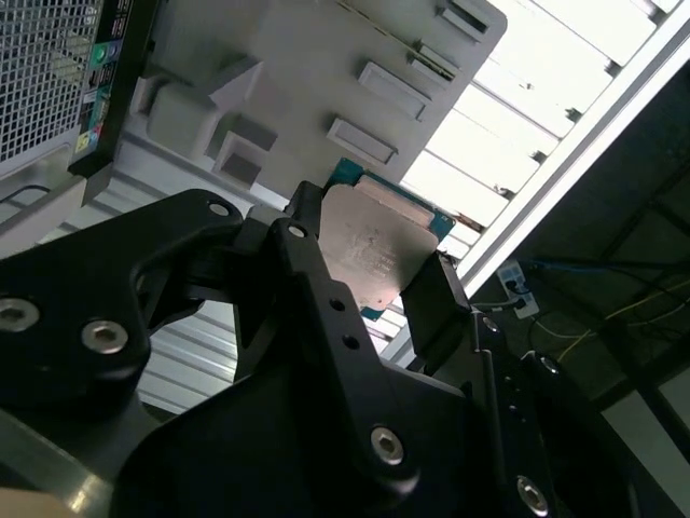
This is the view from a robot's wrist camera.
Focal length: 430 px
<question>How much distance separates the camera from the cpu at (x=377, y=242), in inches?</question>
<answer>It's 5.7 inches away.</answer>
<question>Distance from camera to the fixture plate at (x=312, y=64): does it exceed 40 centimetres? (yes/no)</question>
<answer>no</answer>
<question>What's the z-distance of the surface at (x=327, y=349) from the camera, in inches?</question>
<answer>The camera is 2.9 inches from the surface at (x=327, y=349).</answer>
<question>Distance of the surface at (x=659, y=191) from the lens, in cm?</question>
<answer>It's roughly 120.3 centimetres from the lens.</answer>
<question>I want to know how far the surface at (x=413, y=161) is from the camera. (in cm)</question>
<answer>Roughly 35.7 centimetres from the viewpoint.</answer>
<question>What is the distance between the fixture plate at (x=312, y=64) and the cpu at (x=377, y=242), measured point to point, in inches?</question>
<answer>That's roughly 9.0 inches.</answer>
